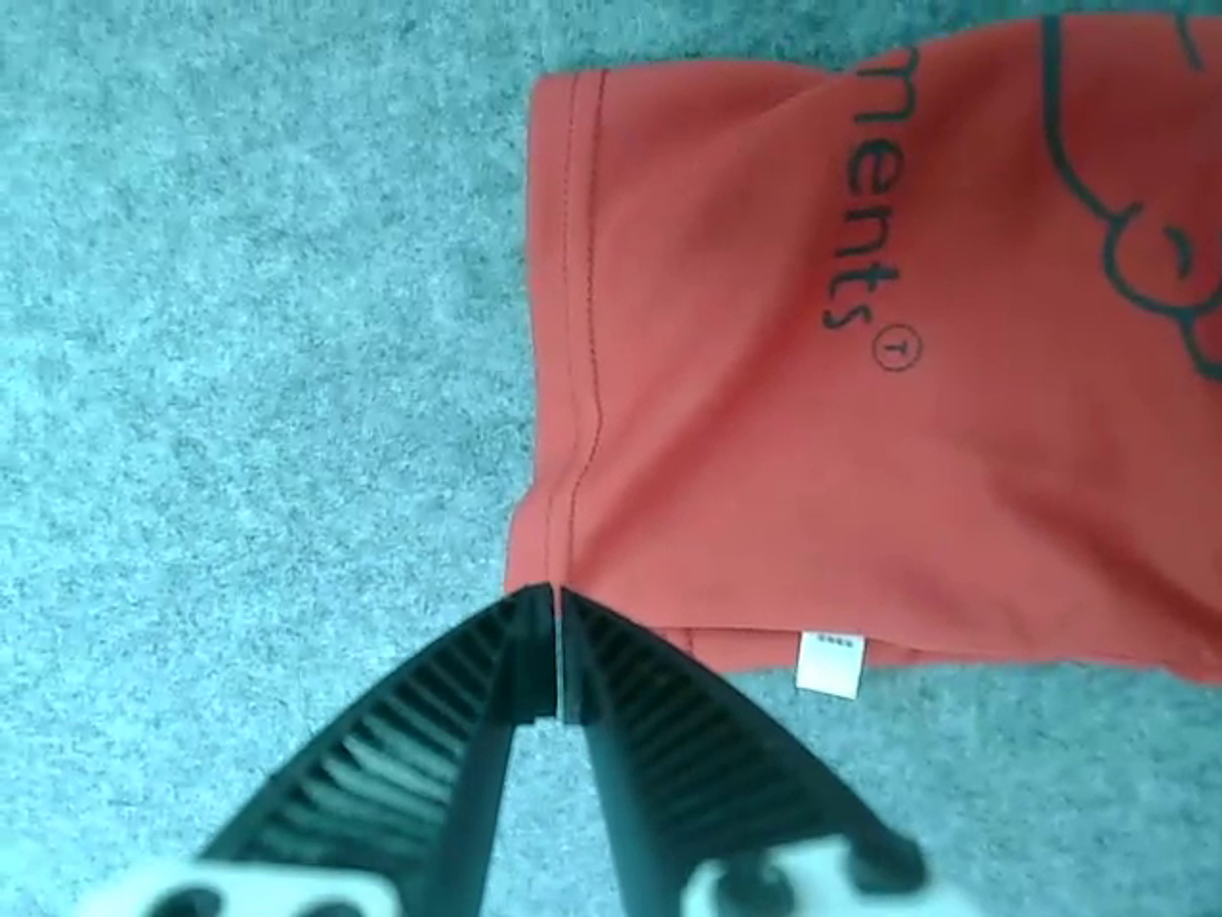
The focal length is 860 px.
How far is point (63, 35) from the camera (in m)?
0.232
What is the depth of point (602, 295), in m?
0.202
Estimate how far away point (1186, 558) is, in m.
0.186
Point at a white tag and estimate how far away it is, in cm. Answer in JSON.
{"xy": [829, 665], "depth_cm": 21.7}
